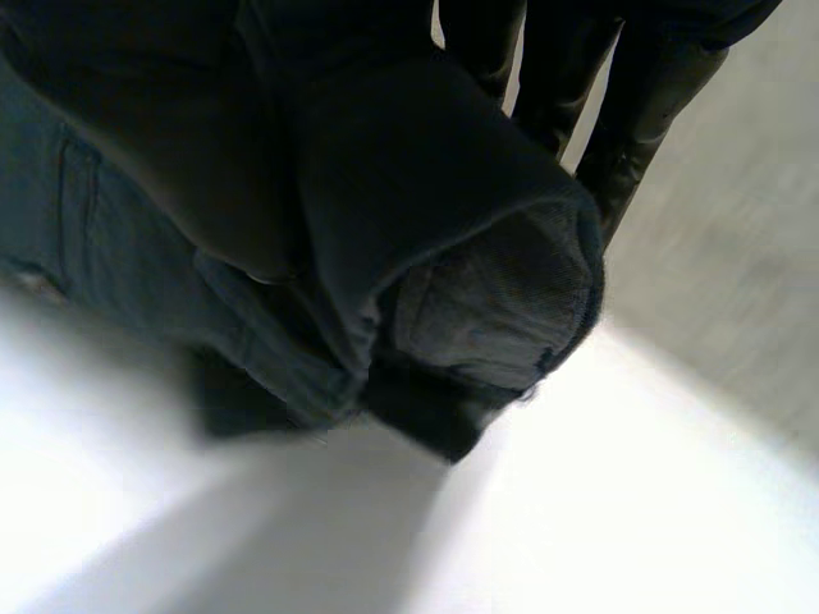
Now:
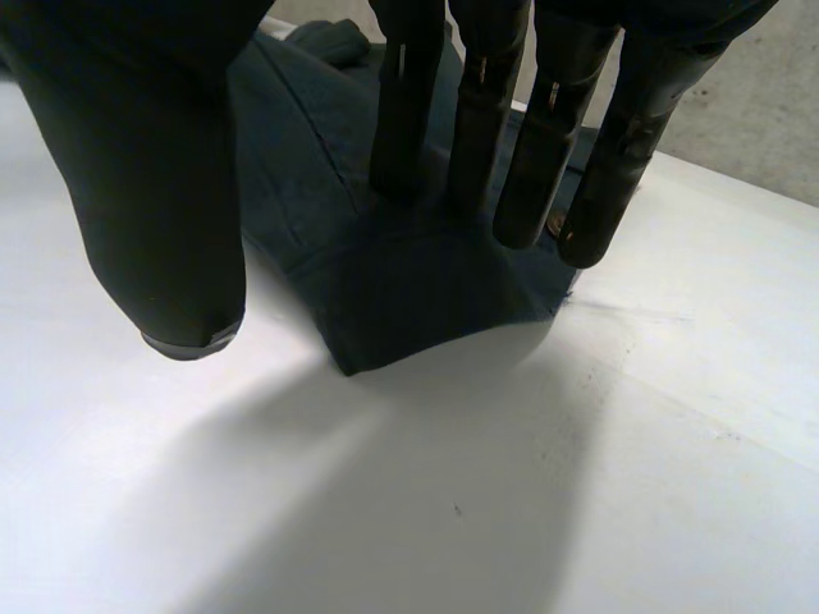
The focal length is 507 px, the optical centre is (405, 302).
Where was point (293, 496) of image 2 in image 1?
out of view
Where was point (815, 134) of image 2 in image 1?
[654, 312]
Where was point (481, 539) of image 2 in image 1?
out of view
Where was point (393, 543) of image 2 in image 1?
out of view
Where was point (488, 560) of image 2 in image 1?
out of view
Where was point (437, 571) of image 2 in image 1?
out of view
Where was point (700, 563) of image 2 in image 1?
out of view
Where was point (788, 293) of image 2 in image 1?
[563, 477]
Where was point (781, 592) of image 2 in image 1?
out of view
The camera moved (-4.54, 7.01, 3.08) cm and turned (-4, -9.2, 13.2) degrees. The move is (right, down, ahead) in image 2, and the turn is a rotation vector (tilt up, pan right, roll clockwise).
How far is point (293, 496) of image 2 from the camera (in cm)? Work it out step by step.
In image 1: out of view, so can't triangulate
Depth ≈ 12.2 cm
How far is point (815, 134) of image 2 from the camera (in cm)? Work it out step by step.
In image 1: (654, 312)
Lens distortion: small
Corrected for the turn = (654, 312) rotated by (4, 9.2, -13.2) degrees = (757, 203)
Parallax in y = 203 - 134 = 69 px
Pixels from centre = 203 - 302 = -99 px
Depth = (focal length × move down - pixels from centre × move ahead) / parallax = (507 × 7.01 - (-99) × 3.08) / 69 = (3554.07 - (-304.92)) / 69 = 3858.99 / 69 = 55.9 cm
